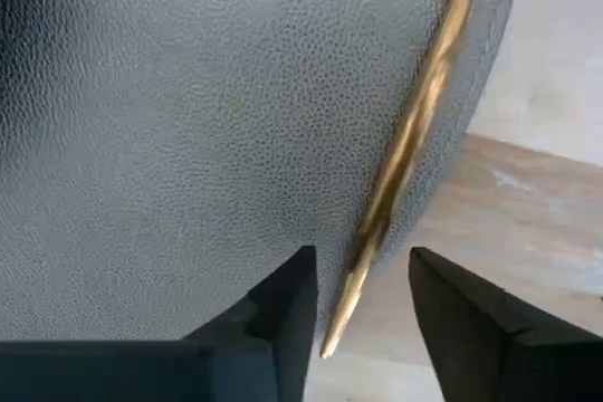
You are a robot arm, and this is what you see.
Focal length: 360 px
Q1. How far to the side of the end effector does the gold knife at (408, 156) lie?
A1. right 1.2 cm

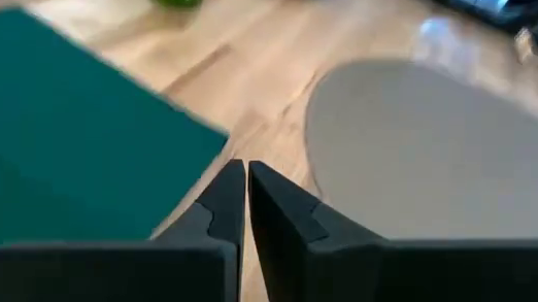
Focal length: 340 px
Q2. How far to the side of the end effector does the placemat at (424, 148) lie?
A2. right 17.8 cm

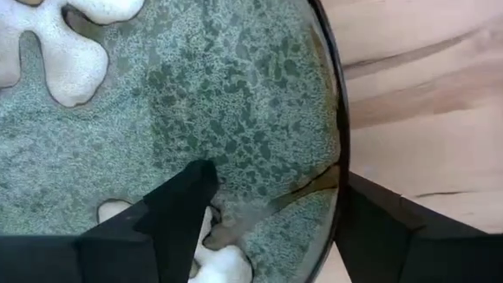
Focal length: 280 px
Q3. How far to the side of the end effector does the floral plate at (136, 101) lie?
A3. left 4.5 cm

